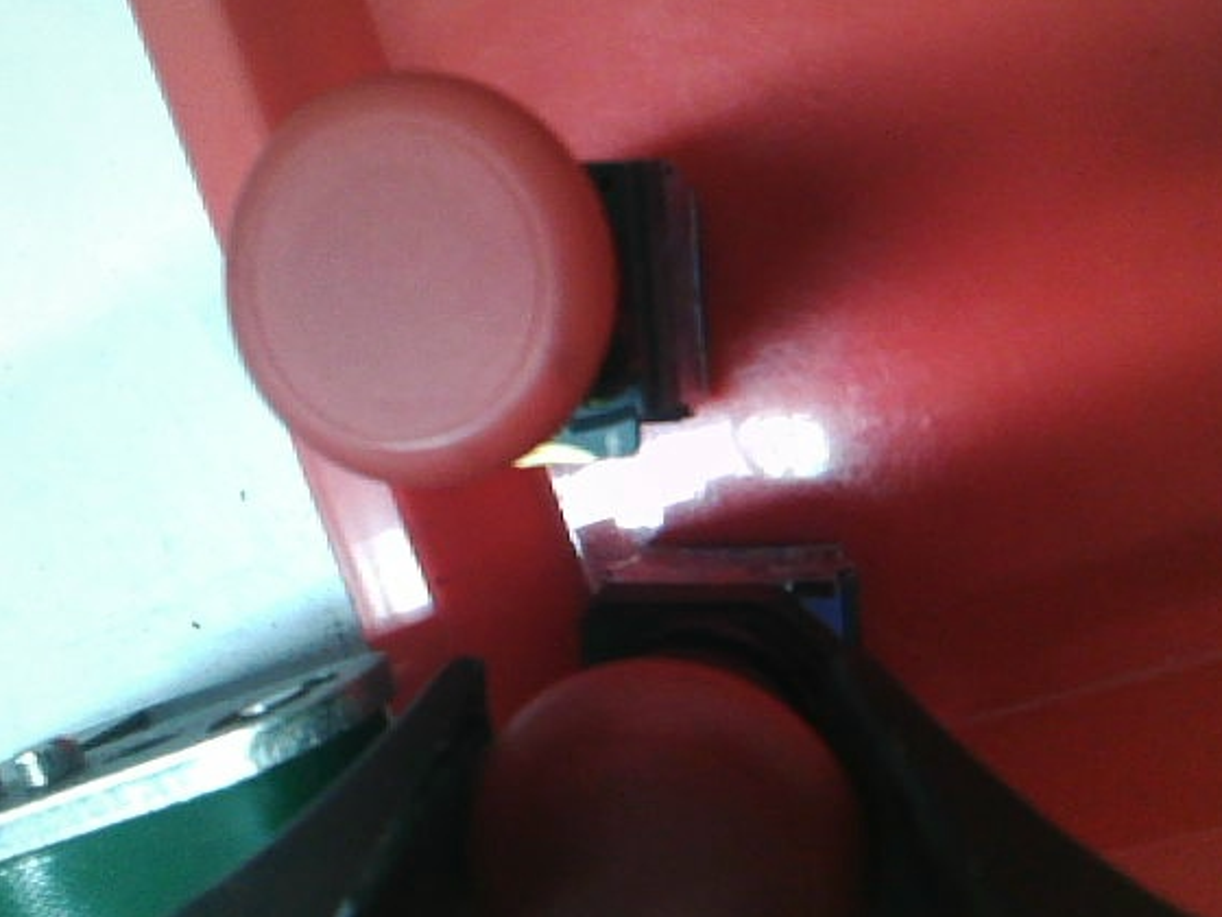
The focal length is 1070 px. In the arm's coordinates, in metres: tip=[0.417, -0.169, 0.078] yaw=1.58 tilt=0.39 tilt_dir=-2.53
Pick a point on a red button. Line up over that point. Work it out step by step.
Red button: at (673, 843)
Spot straight below the gripper: (680, 741)
Offset right in the image ≈ 0.006 m
Offset up in the image ≈ 0.001 m
Image right, in the arm's axes = (cos(yaw), sin(yaw)) = (cos(1.58), sin(1.58)) = (-0.009, 1.000)
Image up, in the arm's axes = (-sin(yaw), cos(yaw)) = (-1.000, -0.009)
Move = offset right × image right + offset up × image up = 0.006 × (-0.009, 1.000) + 0.001 × (-1.000, -0.009) = (-0.001, 0.006) m
Target = tip + move = (0.417, -0.169) + (-0.001, 0.006) = (0.416, -0.163) m
Distance to move = √((-0.001)² + 0.006²) = 0.006 m
Already lined up (within 0.02 m)? 0.006 < 0.02, so yes
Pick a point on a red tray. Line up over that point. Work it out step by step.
Red tray: at (1009, 274)
Spot straight below the gripper: (680, 741)
Offset right in the image ≈ 0.038 m
Offset up in the image ≈ 0.054 m
Image right, in the arm's axes = (cos(yaw), sin(yaw)) = (cos(1.58), sin(1.58)) = (-0.009, 1.000)
Image up, in the arm's axes = (-sin(yaw), cos(yaw)) = (-1.000, -0.009)
Move = offset right × image right + offset up × image up = 0.038 × (-0.009, 1.000) + 0.054 × (-1.000, -0.009) = (-0.054, 0.038) m
Target = tip + move = (0.417, -0.169) + (-0.054, 0.038) = (0.363, -0.131) m
Distance to move = √((-0.054)² + 0.038²) = 0.066 m
Already lined up (within 0.02 m)? 0.066 ≥ 0.02, so no
